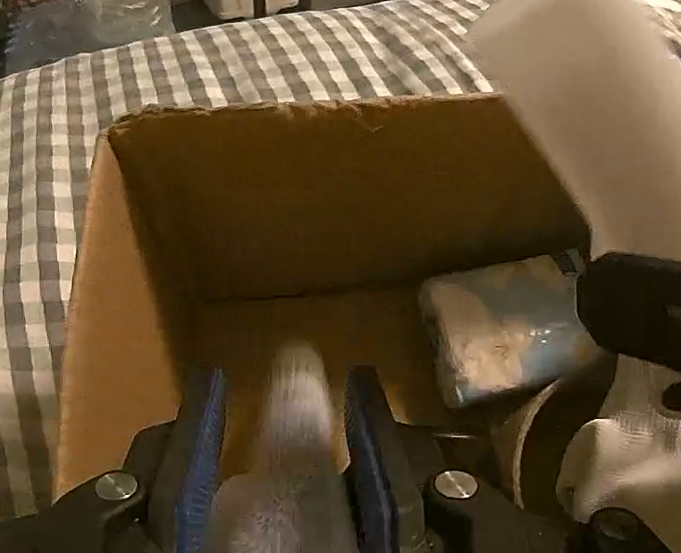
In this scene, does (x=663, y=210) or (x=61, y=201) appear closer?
(x=663, y=210)

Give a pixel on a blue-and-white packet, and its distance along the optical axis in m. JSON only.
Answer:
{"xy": [509, 330], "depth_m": 0.204}

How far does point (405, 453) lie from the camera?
0.303 feet

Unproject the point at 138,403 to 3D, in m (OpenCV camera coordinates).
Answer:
(-0.055, 0.036, 0.142)

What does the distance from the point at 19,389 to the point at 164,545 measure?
6.33 inches

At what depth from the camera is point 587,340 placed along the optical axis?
20.1cm

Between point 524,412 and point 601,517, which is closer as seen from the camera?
point 601,517

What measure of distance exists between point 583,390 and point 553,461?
31 mm

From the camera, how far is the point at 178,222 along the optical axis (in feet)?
0.55

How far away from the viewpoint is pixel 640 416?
0.495ft

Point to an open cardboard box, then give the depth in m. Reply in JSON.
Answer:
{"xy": [303, 184], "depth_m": 0.165}

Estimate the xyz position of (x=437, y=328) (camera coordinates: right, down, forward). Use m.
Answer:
(0.037, 0.020, 0.207)

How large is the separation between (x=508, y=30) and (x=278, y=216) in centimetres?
11.2

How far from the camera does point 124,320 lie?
0.14 m

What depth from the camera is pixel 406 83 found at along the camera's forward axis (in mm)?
302

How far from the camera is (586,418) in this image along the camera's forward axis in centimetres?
20.1

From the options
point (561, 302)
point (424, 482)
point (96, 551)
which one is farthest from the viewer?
point (561, 302)

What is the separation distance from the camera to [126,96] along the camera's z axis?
0.961ft

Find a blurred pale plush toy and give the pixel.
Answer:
(294,536)

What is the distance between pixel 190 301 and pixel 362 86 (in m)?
0.17
